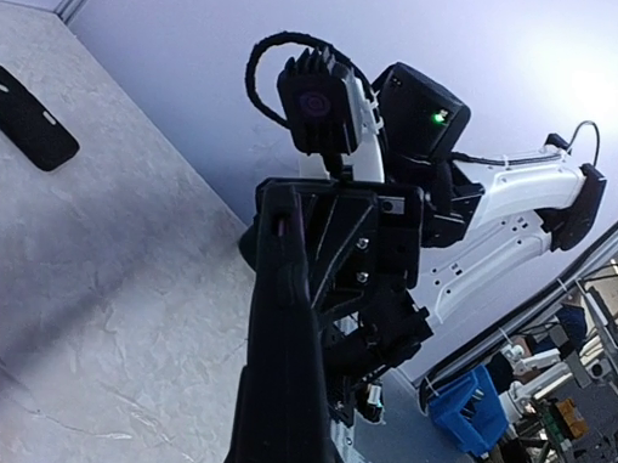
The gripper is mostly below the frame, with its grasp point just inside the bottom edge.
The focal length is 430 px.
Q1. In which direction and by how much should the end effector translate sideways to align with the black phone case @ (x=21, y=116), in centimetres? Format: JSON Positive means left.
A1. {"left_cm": 25.8}

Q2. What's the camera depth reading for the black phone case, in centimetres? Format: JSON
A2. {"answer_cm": 37.3}

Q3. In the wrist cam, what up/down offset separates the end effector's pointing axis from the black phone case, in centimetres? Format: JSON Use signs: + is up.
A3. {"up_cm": 4.0}

